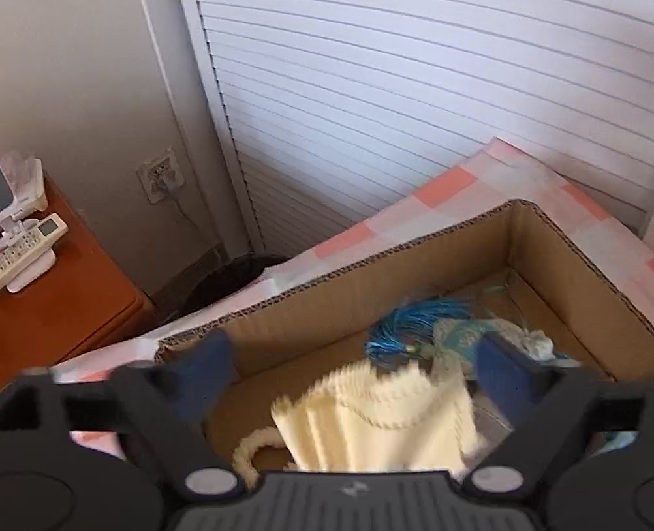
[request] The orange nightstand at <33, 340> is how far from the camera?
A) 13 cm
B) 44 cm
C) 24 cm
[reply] B
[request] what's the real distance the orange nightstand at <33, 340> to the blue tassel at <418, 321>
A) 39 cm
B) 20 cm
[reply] A
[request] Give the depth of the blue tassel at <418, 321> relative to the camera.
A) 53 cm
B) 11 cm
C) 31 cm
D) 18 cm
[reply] C
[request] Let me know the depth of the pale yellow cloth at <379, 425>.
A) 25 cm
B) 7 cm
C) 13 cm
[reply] A
